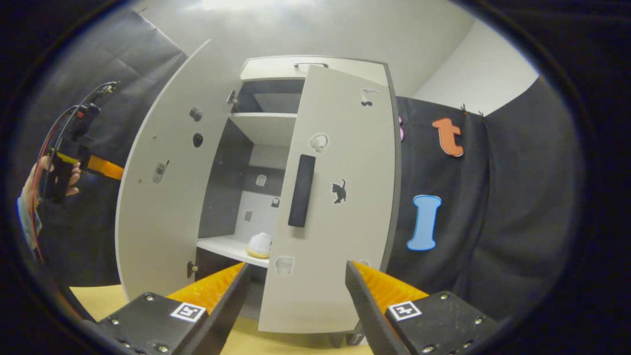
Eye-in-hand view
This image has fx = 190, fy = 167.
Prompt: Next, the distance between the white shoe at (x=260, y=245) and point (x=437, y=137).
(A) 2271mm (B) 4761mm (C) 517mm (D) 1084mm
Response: (D) 1084mm

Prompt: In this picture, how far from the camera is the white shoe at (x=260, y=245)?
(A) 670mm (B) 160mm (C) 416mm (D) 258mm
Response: (C) 416mm

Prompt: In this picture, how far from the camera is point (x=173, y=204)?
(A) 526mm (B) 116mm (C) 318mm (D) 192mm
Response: (C) 318mm

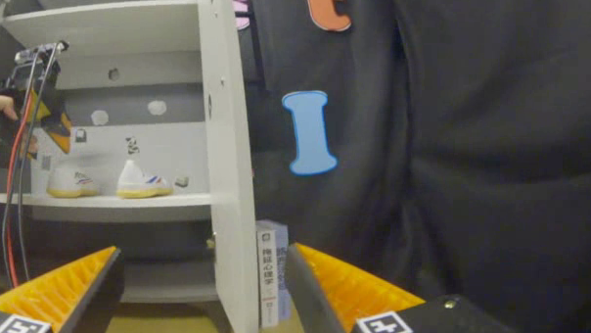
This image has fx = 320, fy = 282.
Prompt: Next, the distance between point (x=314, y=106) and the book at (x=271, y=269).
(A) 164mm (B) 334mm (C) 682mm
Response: (C) 682mm

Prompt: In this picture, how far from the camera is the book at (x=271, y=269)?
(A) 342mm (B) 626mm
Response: (B) 626mm

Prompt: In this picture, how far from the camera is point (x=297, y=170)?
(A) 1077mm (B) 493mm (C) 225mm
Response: (A) 1077mm

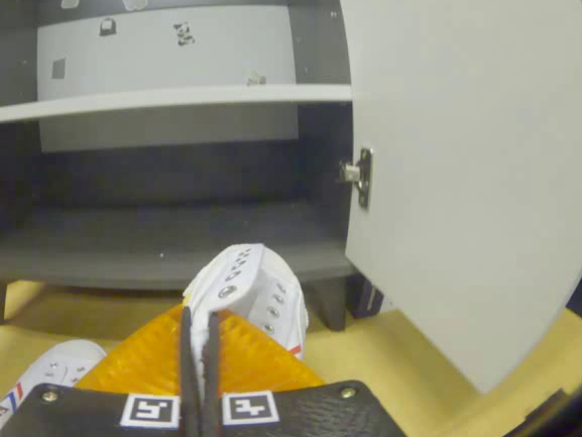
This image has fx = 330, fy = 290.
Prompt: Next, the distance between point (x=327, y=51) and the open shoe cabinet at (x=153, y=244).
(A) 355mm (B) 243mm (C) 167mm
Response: (A) 355mm

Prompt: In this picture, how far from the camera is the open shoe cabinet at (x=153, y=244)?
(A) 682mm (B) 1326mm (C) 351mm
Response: (C) 351mm

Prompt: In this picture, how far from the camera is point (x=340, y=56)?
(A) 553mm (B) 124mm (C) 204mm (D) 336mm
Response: (D) 336mm

